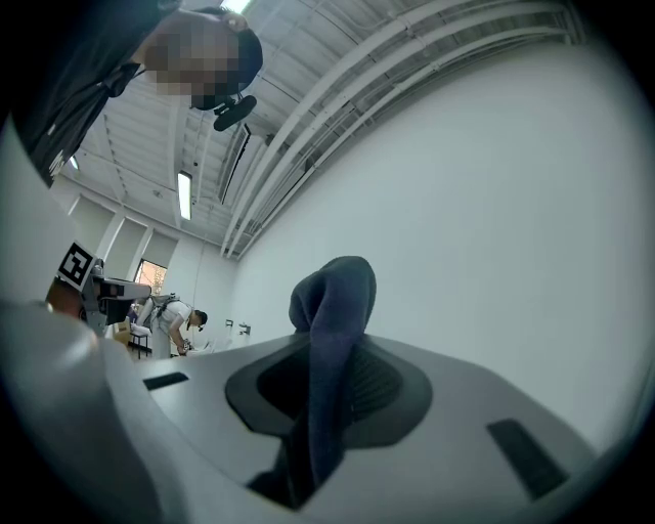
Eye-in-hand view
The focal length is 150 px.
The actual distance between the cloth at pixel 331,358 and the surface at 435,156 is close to 2.5ft.
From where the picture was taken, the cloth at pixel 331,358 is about 0.3ft away.
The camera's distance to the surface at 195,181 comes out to 5.4ft.
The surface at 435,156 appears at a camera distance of 1.6ft.
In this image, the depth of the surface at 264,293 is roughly 4.5ft.
